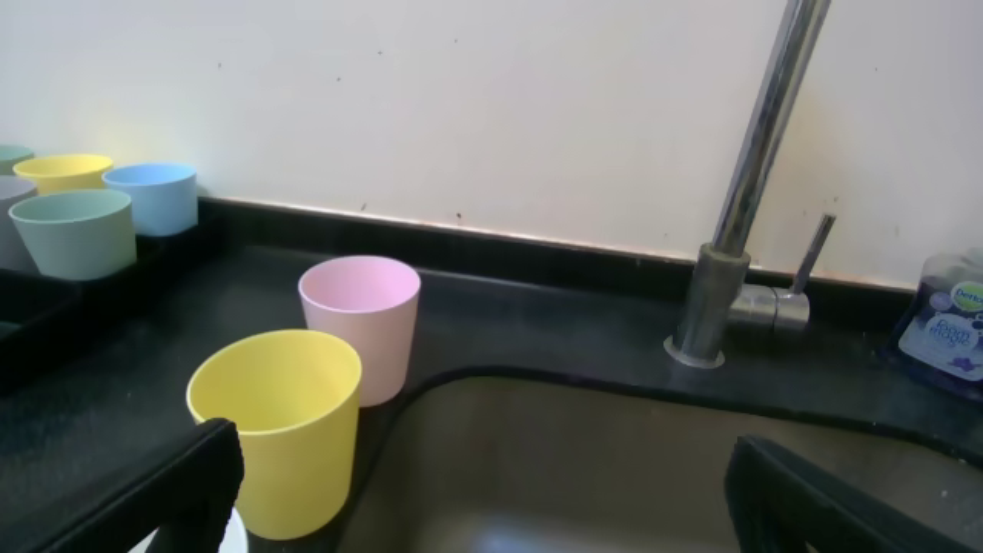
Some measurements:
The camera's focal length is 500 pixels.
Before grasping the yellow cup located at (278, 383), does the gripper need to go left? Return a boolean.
true

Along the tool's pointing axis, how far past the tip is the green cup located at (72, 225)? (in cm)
26.1 cm

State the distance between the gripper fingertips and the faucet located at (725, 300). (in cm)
33.4 cm

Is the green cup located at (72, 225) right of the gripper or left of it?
left

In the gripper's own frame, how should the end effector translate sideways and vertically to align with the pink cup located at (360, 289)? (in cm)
9.6 cm to the left; 10.0 cm down

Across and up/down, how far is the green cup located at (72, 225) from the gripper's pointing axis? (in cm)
30.8 cm to the left; 6.2 cm down

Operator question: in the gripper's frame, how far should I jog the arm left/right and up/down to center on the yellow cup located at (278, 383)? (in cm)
11.7 cm to the left; 10.3 cm down

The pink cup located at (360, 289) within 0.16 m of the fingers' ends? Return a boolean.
false

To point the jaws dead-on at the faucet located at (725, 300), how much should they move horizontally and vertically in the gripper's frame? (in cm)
17.5 cm to the right; 12.0 cm down

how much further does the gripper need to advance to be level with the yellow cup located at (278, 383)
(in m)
0.137 m

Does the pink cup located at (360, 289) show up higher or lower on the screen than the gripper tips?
higher

